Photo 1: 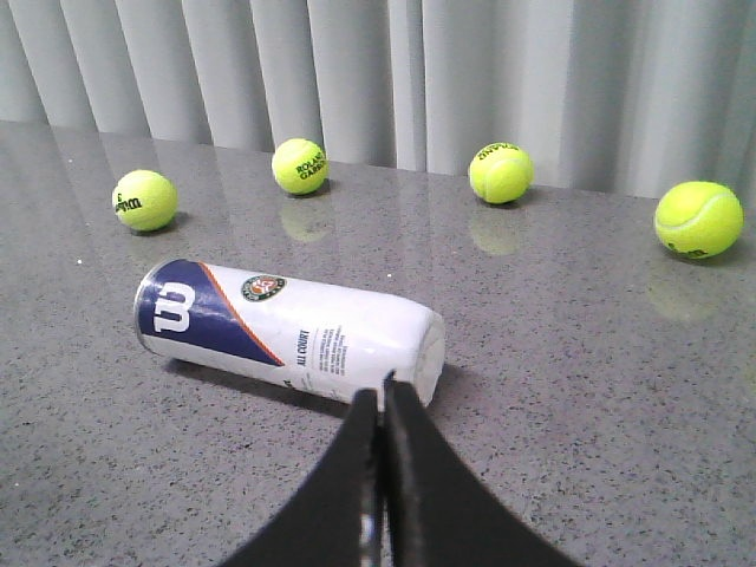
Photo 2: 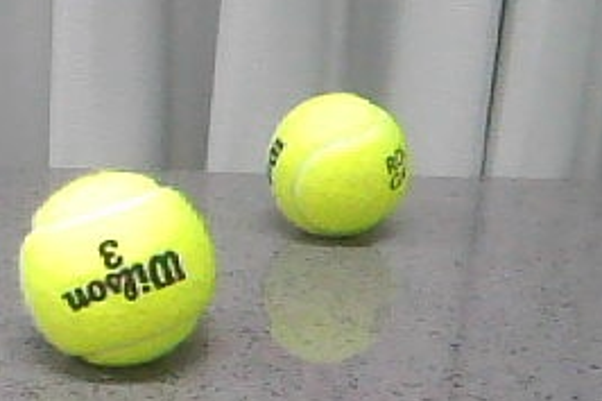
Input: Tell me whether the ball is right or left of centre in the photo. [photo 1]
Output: Right
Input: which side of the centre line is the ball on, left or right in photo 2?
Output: Left
